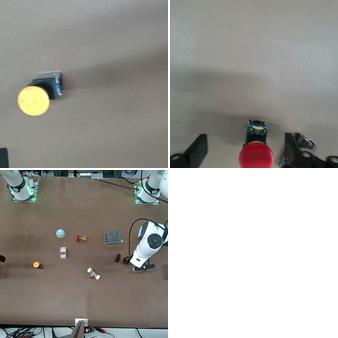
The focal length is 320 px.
- Depth estimate for the point at (83, 81), please. No need to be exact. Reply in plain English.
- Close to 472 millimetres.
- Guess how far the point at (165, 19) is from the lens. No need to be exact. Reply in plain English.
- 422 millimetres, roughly.
- From the camera, how far is the point at (96, 133)? No need to be exact. Reply in plain English.
- 494 millimetres.
